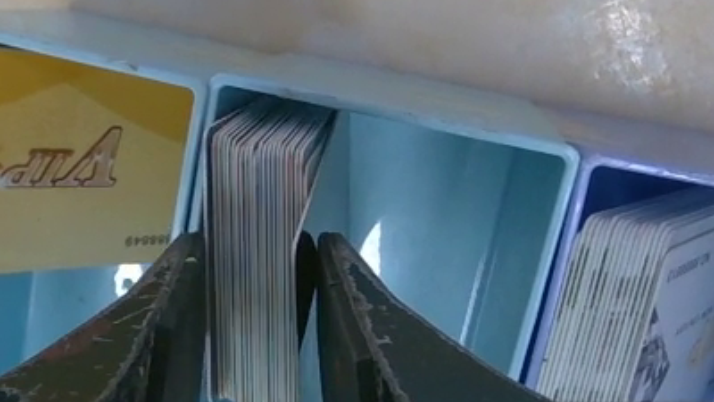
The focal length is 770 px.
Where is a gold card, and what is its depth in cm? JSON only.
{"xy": [38, 138], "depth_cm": 17.9}
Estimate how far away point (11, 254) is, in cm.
18.4
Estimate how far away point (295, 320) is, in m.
0.148
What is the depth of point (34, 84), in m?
0.174
